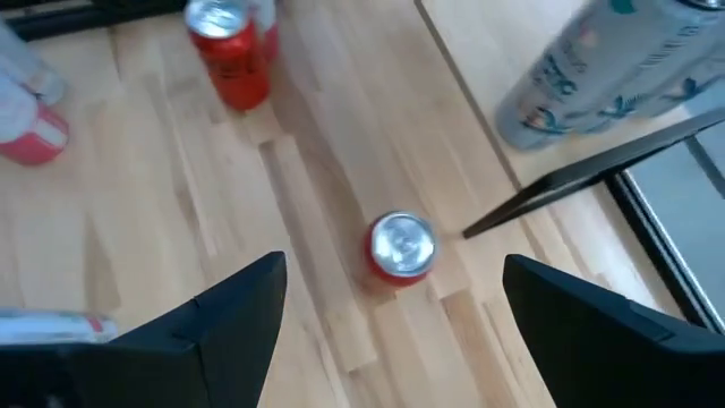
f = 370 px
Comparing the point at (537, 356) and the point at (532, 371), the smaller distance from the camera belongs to the point at (537, 356).
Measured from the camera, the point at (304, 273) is 40.5 centimetres away.
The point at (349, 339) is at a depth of 39.0 centimetres.
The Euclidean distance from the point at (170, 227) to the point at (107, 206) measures 7.3 centimetres.
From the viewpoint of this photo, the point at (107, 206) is 40.1 centimetres away.
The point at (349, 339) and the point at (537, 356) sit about 32.4 centimetres from each other.
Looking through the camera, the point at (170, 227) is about 40.3 centimetres away.
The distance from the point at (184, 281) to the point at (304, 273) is 12.6 centimetres.
